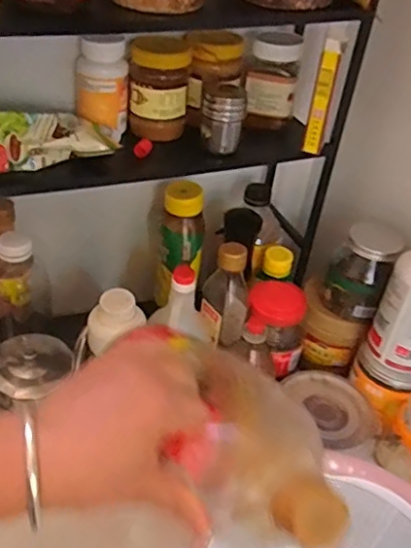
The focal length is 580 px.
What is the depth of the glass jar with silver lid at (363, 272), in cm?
79.2
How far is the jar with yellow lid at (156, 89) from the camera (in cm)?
72.1
